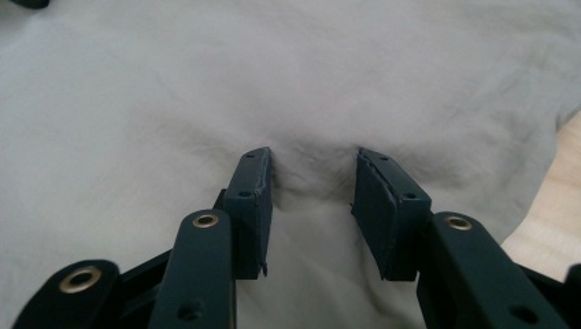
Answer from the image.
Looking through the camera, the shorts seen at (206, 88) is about 6.2 in away.
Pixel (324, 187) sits 5.1 in from the camera.
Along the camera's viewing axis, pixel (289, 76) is 6.1 in out.
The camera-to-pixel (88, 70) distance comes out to 6.5 in.
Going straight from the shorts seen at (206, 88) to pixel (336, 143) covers 3.0 in.
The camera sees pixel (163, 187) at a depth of 5.0 in.
